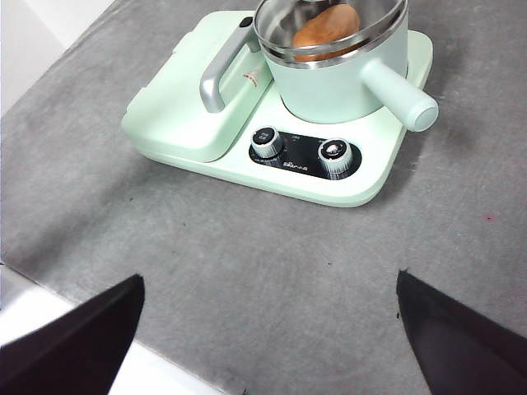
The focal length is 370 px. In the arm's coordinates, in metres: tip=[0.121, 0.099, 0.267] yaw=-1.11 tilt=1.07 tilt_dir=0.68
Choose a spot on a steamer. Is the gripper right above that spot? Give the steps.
Steamer: at (329, 82)
Going straight down, the gripper lands: below the image
Error right in the image ≈ 0.013 m
Error up in the image ≈ 0.266 m
Image right, in the arm's axes = (cos(yaw), sin(yaw)) = (cos(-1.11), sin(-1.11)) = (0.445, -0.896)
Image up, in the arm's axes = (-sin(yaw), cos(yaw)) = (0.896, 0.445)
Move = error right × image right + error up × image up = 0.013 × (0.445, -0.896) + 0.266 × (0.896, 0.445) = (0.244, 0.107) m
New position = tip + move = (0.121, 0.099) + (0.244, 0.107) = (0.365, 0.206) m
Length of the move = √(0.244² + 0.107²) = 0.266 m
Lined up (within 0.02 m)? 0.266 ≥ 0.02, so no
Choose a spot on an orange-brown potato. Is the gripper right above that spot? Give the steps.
Orange-brown potato: at (325, 28)
Going straight down, the gripper lands: below the image
Error right in the image ≈ 0.020 m
Error up in the image ≈ 0.323 m
Image right, in the arm's axes = (cos(yaw), sin(yaw)) = (cos(-1.11), sin(-1.11)) = (0.445, -0.896)
Image up, in the arm's axes = (-sin(yaw), cos(yaw)) = (0.896, 0.445)
Move = error right × image right + error up × image up = 0.020 × (0.445, -0.896) + 0.323 × (0.896, 0.445) = (0.298, 0.126) m
New position = tip + move = (0.121, 0.099) + (0.298, 0.126) = (0.419, 0.225) m
Length of the move = √(0.298² + 0.126²) = 0.324 m
Lined up (within 0.02 m)? 0.324 ≥ 0.02, so no
